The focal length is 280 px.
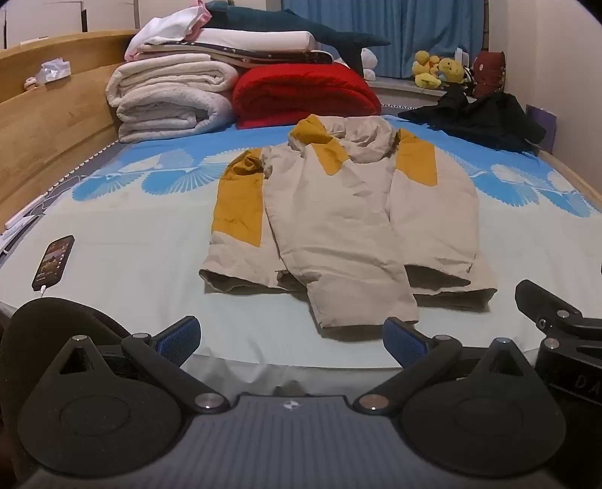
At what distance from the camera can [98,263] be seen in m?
0.430

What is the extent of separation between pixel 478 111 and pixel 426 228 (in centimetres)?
103.3

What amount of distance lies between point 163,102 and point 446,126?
1211mm

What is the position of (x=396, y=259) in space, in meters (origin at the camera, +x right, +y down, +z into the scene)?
(0.127, 0.011, 0.328)

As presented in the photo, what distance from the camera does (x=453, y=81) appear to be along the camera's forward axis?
1285 millimetres

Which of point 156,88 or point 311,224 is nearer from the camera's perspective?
point 311,224

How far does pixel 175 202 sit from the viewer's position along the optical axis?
582mm

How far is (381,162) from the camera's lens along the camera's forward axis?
620 millimetres

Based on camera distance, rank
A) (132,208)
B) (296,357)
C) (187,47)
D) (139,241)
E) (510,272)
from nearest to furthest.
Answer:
(296,357), (510,272), (139,241), (132,208), (187,47)

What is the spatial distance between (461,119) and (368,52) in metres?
0.700

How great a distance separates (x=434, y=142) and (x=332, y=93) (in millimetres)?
420

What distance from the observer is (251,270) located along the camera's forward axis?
1.217 ft

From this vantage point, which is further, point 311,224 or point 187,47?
point 187,47

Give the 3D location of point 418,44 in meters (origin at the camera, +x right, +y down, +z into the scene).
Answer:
(1.014, -1.649, 1.626)

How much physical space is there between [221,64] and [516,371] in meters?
1.219

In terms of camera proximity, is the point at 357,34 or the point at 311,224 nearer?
the point at 311,224

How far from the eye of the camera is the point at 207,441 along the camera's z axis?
45 mm

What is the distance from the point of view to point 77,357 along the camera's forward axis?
0.236 feet

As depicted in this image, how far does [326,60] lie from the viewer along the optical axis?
96.6 centimetres

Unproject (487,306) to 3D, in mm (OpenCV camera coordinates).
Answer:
(275, 79, 321)

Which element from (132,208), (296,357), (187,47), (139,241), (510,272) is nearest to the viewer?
(296,357)

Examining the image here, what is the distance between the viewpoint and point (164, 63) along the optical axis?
89.3 centimetres

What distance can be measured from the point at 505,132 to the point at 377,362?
3.980 feet
